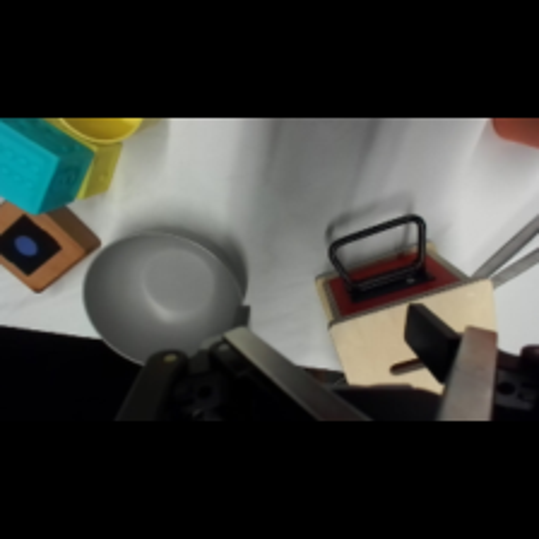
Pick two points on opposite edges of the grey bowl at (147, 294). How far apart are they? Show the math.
Physical size ≈ 16.8 cm
Edges: (99, 334), (215, 256)
Size in the image = √((215 - 99)² + (334 - 256)²) = 140 px
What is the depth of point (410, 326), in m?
0.141
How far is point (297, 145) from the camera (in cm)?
31.7
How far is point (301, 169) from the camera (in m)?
0.328
